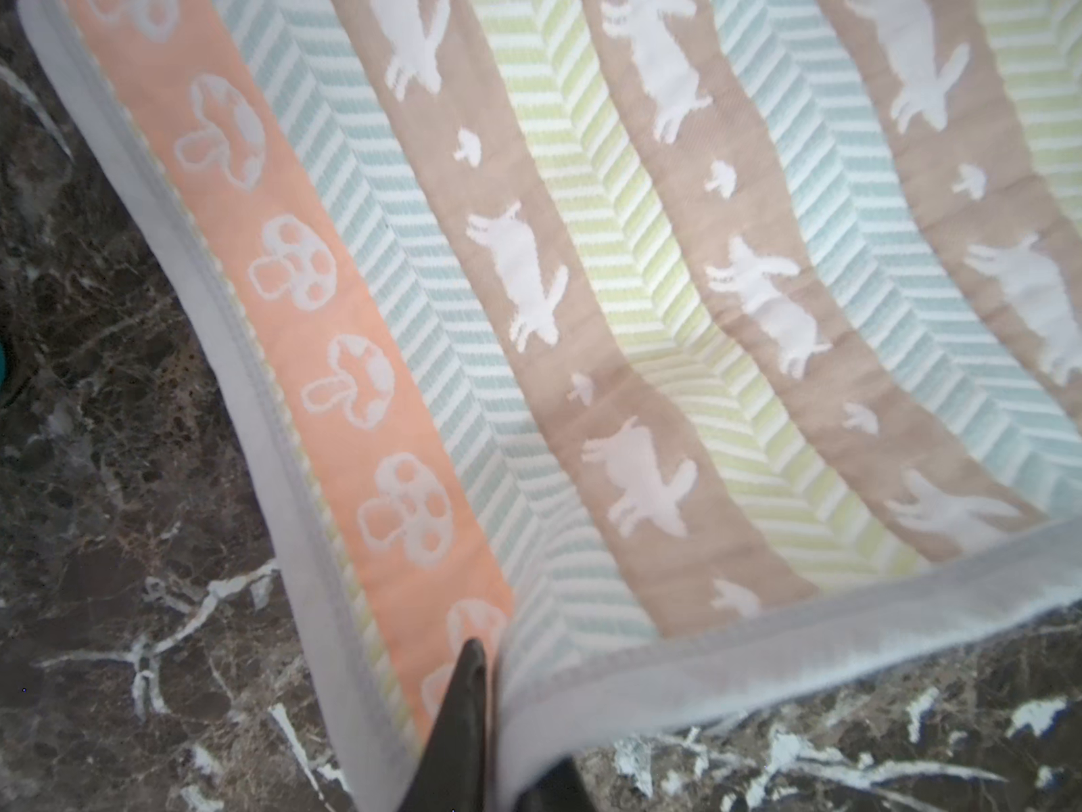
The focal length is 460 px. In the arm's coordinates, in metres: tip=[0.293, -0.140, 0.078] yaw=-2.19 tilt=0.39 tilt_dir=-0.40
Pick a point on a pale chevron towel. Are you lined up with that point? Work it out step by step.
Pale chevron towel: at (669, 302)
Where the gripper would land: (505, 536)
Error right in the image ≈ 0.052 m
Error up in the image ≈ 0.075 m
Image right, in the arm's axes = (cos(yaw), sin(yaw)) = (cos(-2.19), sin(-2.19)) = (-0.580, -0.814)
Image up, in the arm's axes = (-sin(yaw), cos(yaw)) = (0.814, -0.580)
Move = error right × image right + error up × image up = 0.052 × (-0.580, -0.814) + 0.075 × (0.814, -0.580) = (0.031, -0.086) m
Goal = tip + move = (0.293, -0.140) + (0.031, -0.086) = (0.324, -0.226) m
Distance to move = √(0.031² + (-0.086)²) = 0.091 m
Lined up (within 0.02 m)? 0.091 ≥ 0.02, so no
